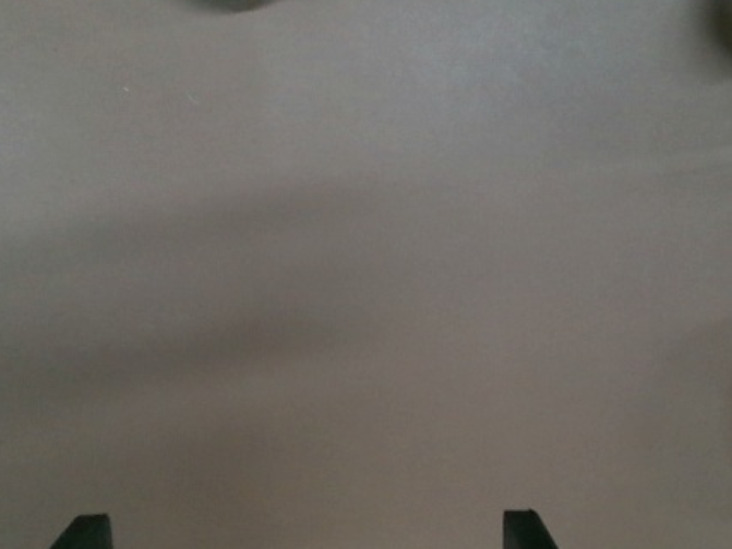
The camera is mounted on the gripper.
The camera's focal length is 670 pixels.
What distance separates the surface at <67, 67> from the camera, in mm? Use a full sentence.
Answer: The z-distance from the camera to the surface at <67, 67> is 530 millimetres.
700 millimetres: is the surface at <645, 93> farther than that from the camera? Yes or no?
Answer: No.
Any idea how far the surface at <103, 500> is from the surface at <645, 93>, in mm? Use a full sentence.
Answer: The surface at <645, 93> lies at a distance from the surface at <103, 500> of about 599 millimetres.
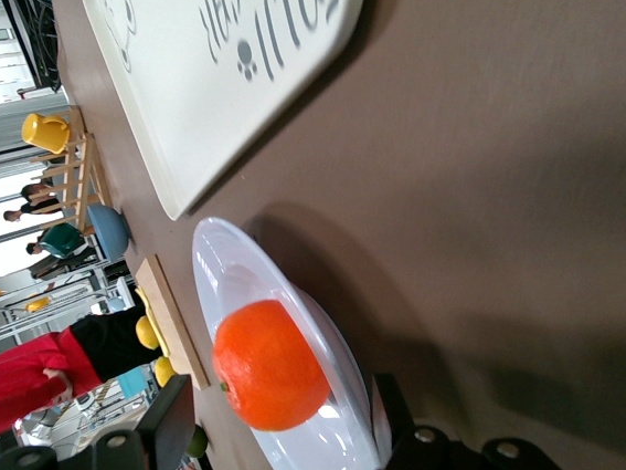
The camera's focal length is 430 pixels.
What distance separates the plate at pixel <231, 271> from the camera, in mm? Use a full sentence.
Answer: The z-distance from the camera to the plate at pixel <231, 271> is 283 millimetres.
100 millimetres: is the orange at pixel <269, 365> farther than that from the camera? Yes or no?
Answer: Yes.
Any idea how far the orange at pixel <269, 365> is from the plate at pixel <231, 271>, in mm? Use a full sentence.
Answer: The plate at pixel <231, 271> lies at a distance from the orange at pixel <269, 365> of about 80 millimetres.
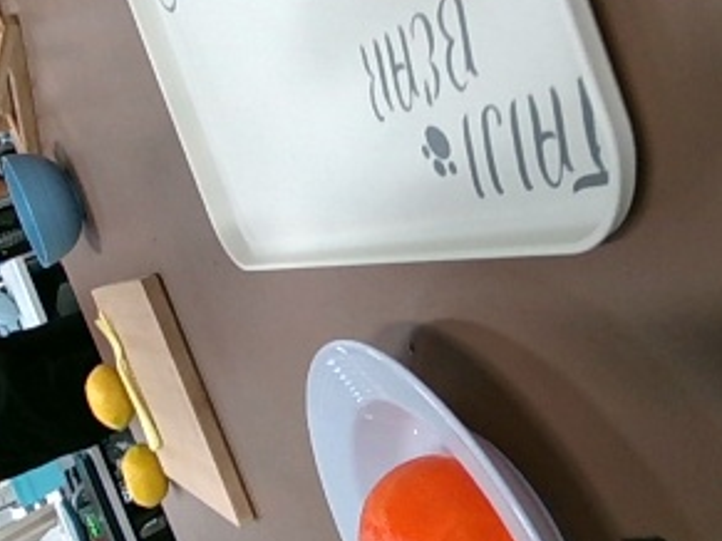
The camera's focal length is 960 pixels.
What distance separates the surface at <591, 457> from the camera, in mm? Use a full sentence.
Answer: The z-distance from the camera to the surface at <591, 457> is 336 millimetres.
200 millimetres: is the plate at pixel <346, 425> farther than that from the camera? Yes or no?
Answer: Yes.
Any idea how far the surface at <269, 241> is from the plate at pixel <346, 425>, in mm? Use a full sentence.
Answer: The plate at pixel <346, 425> lies at a distance from the surface at <269, 241> of about 126 millimetres.
